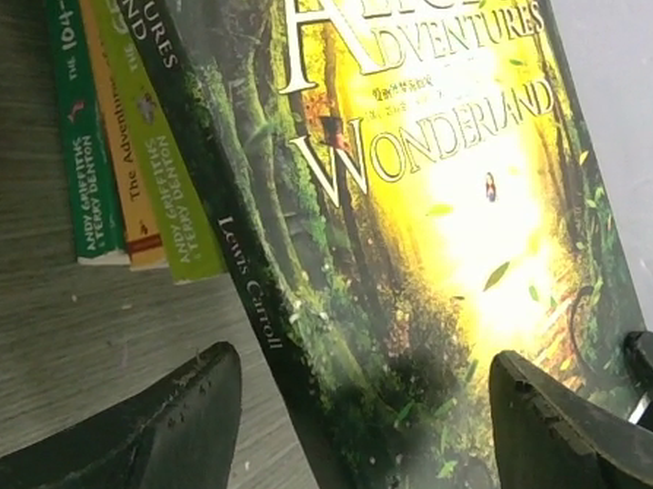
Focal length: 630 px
1. Looking at this photo, what's the depth of the point at 291,457? Use a full sentence.
The point at 291,457 sits 11.9 inches from the camera.
2. Looking at this photo, what's the depth of the point at 43,72? Use a full sentence.
The point at 43,72 sits 9.1 inches from the camera.
3. Looking at this photo, what's the depth of the point at 60,32? Use a full sentence.
The point at 60,32 sits 9.1 inches from the camera.
4. Looking at this photo, what's the depth of the point at 405,70? Use a full sentence.
The point at 405,70 sits 6.1 inches from the camera.
5. Looking at this photo, what's the depth of the point at 317,32? Use a full sentence.
The point at 317,32 sits 5.4 inches from the camera.
6. Looking at this photo, what's the depth of the point at 40,464? Use a full sentence.
The point at 40,464 sits 3.0 inches from the camera.
7. From this vantage point, how far off is the point at 580,299? Use a full sentence.
In camera coordinates, the point at 580,299 has a depth of 7.8 inches.
